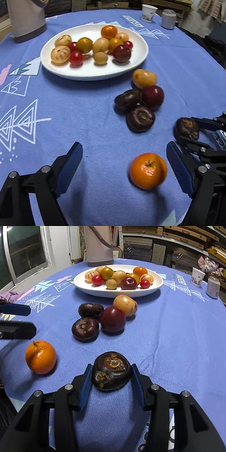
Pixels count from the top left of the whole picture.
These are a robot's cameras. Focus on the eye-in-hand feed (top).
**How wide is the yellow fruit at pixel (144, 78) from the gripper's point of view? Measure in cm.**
4.5 cm

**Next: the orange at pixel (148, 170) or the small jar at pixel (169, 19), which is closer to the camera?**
the orange

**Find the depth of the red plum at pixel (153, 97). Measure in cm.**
19.7 cm

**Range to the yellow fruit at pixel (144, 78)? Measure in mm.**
215 mm

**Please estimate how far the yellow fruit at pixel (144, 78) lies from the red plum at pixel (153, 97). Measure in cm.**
4.0 cm

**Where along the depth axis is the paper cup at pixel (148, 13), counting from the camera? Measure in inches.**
18.3 in

